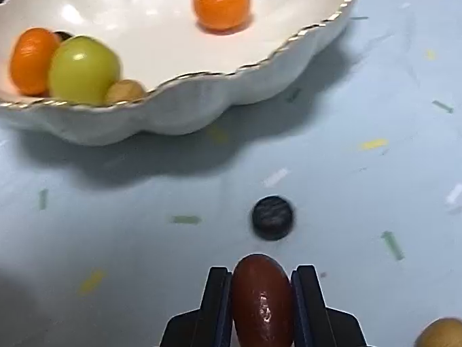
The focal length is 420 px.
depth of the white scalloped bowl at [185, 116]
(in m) About 0.194 m
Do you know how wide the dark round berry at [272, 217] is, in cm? About 2.1 cm
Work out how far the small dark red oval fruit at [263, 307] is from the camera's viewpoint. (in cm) About 10.5 cm
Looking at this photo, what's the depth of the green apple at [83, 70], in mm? About 227 mm
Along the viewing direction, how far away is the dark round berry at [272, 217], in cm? About 19.4 cm
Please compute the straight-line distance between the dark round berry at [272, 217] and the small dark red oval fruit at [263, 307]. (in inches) About 3.6 in
